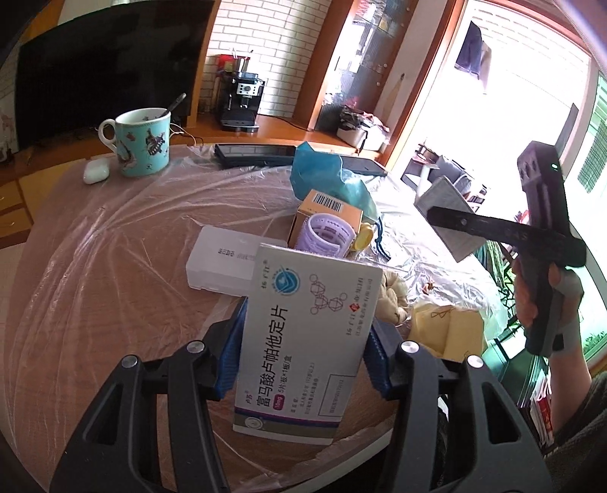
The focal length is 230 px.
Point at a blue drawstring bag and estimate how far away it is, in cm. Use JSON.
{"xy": [326, 175], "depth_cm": 25.8}
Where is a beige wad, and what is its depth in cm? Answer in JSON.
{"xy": [395, 296], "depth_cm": 19.3}
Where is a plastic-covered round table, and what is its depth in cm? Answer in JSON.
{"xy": [114, 266], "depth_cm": 16.2}
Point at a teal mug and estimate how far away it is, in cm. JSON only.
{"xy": [142, 142], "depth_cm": 22.7}
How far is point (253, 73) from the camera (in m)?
1.08
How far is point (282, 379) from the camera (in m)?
0.08
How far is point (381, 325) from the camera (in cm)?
9.1
